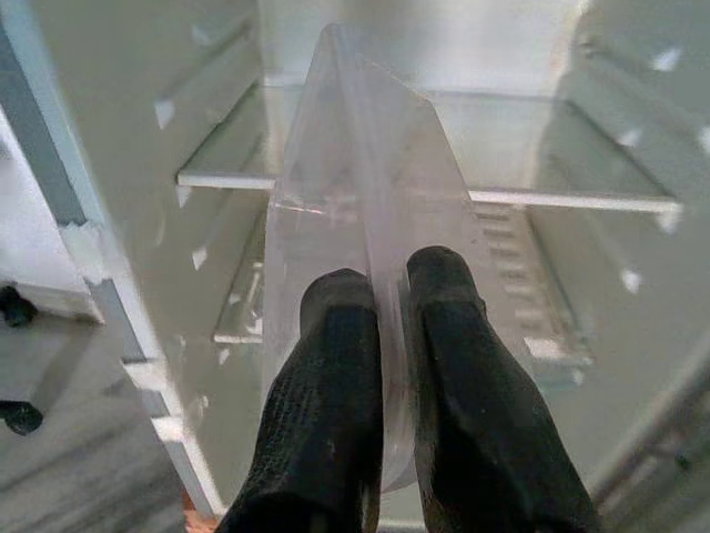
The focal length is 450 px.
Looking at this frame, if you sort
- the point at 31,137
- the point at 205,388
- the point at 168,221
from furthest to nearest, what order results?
the point at 205,388 > the point at 168,221 > the point at 31,137

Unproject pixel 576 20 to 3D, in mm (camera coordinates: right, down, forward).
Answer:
(228, -248, 455)

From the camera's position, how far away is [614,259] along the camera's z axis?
404 mm

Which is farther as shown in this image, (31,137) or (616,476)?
(616,476)

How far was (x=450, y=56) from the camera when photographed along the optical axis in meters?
0.49

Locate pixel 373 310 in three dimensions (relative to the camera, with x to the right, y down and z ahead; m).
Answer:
(0.003, 0.008, 0.077)

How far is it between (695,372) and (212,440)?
417 mm

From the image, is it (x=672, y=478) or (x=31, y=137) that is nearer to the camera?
(x=31, y=137)

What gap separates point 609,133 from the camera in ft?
1.38

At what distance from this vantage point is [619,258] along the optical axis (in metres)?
0.40

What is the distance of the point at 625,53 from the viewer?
1.316 ft

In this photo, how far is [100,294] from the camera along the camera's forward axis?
25.9cm

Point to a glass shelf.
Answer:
[555, 200]

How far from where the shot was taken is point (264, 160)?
0.54 m

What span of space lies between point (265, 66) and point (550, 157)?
352 millimetres

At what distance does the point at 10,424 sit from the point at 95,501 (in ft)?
0.73

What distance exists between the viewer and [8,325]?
99.6 cm

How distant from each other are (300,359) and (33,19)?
0.21 m
